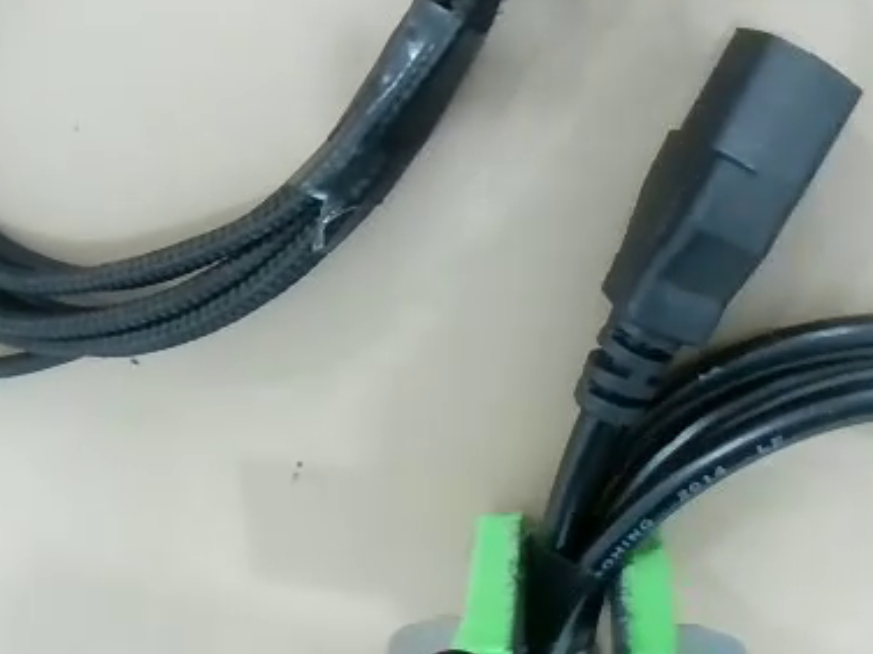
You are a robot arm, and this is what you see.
**Question:** Determine the physical width of the chunky black connector at (727,177).
A: 0.019 m B: 0.037 m
**Answer:** A

**Question:** The chunky black connector at (727,177) — real length?
A: 0.071 m B: 0.044 m C: 0.027 m D: 0.017 m
**Answer:** B

**Question:** From the camera, how far is the chunky black connector at (727,177)?
A: 0.212 m B: 0.052 m C: 0.105 m
**Answer:** C

